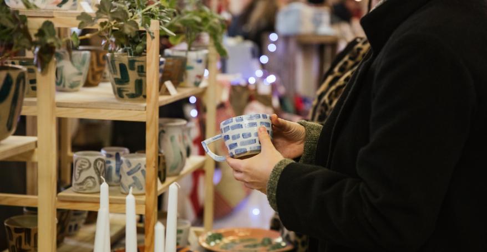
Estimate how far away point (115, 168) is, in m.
2.19
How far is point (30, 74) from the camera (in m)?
2.11
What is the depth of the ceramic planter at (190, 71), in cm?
244.8
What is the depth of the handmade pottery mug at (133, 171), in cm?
212.8
